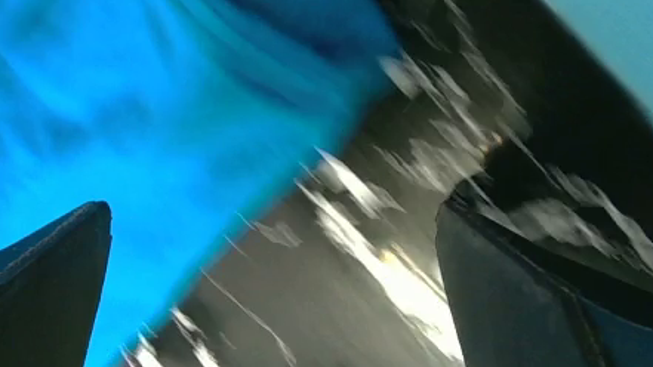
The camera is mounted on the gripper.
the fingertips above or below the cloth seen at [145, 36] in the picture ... below
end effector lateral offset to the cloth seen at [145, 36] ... left 4.0 centimeters
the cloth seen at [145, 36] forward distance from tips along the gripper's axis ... 6.4 centimeters
